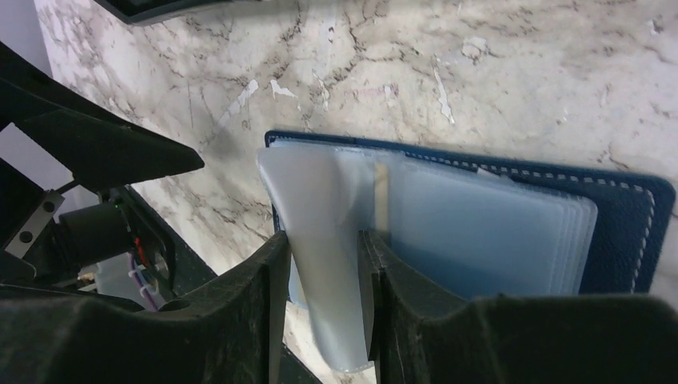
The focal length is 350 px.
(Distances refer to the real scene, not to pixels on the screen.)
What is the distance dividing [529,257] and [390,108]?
0.071 metres

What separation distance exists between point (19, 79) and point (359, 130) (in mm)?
156

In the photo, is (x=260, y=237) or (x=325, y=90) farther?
(x=260, y=237)

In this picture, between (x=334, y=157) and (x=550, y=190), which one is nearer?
(x=550, y=190)

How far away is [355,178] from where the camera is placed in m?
0.149

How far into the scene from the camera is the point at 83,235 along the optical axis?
354mm

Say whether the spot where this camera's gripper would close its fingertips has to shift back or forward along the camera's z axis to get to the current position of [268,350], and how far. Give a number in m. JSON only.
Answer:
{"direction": "back", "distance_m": 0.050}

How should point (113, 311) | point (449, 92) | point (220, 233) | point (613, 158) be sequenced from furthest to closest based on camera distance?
point (220, 233), point (449, 92), point (613, 158), point (113, 311)

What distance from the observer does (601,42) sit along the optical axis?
0.087m

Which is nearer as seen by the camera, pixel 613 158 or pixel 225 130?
pixel 613 158

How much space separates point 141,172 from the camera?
0.618 ft

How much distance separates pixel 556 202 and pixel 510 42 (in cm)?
4.9

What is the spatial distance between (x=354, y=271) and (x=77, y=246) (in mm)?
340

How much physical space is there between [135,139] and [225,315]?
145 mm

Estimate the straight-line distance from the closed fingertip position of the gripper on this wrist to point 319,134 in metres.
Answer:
0.049

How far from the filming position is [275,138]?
18.6 centimetres

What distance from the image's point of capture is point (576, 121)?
95mm

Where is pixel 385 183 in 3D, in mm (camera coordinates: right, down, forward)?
(18, -4, 142)

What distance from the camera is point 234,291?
82mm

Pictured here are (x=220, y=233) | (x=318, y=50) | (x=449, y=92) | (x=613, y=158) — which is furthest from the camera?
(x=220, y=233)

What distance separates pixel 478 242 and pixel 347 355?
0.255ft

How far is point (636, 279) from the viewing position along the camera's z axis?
95 mm

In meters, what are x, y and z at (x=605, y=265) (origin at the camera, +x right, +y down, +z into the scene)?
(0.076, 0.020, 0.098)

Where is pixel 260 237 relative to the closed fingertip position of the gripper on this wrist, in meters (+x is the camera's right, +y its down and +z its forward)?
(-0.047, 0.010, 0.078)

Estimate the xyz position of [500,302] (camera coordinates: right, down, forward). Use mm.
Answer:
(15, 11, 34)

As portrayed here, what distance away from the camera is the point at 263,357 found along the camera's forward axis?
0.094m

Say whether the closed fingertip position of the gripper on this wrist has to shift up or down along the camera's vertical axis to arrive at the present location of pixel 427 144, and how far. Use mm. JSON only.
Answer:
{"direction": "up", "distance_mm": 37}
